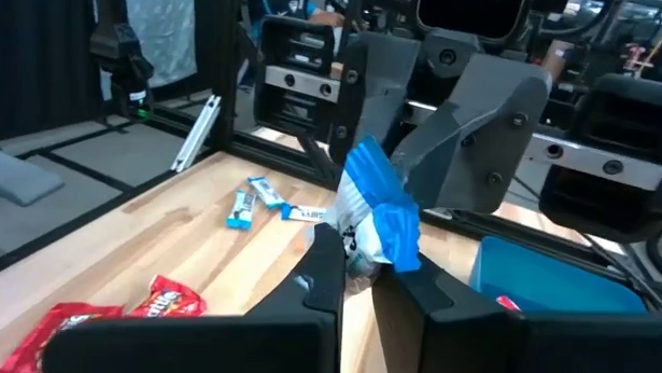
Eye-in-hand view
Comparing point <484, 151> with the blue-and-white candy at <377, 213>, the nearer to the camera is the blue-and-white candy at <377, 213>.
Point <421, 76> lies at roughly 15.4 cm from the camera.
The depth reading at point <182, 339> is 3.4 cm.
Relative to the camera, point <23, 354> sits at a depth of 28.2 cm.
